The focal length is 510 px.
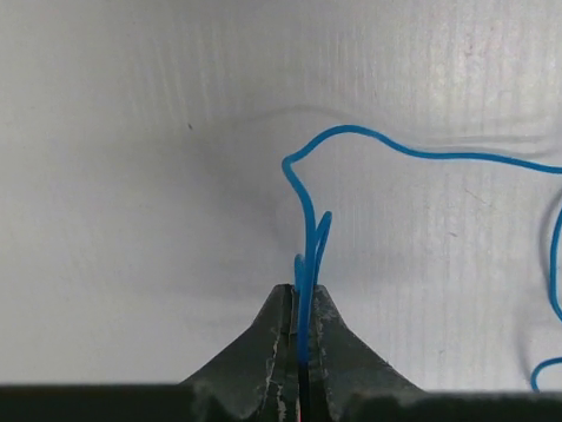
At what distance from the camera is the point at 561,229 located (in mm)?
153

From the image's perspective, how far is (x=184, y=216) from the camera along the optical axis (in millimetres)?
170

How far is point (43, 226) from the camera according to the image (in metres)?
0.178

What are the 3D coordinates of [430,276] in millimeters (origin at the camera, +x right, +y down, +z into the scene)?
(49, 21, 164)

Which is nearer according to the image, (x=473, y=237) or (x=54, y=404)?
(x=54, y=404)

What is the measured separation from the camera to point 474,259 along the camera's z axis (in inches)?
6.29

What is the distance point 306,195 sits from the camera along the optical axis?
16.1 cm

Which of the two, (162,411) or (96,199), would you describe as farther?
(96,199)

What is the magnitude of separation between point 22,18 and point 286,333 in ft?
0.408

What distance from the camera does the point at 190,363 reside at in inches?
7.39

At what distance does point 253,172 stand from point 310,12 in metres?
0.050

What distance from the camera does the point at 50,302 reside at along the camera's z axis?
188 mm

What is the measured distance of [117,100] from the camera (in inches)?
6.33

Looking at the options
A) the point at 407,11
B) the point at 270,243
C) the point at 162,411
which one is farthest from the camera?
the point at 270,243

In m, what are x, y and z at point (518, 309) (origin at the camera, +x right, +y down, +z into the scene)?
(0.078, 0.032, 0.163)

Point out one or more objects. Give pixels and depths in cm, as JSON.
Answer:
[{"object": "white table", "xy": [18, 122], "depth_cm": 16.8}]

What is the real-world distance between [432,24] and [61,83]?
0.112 metres
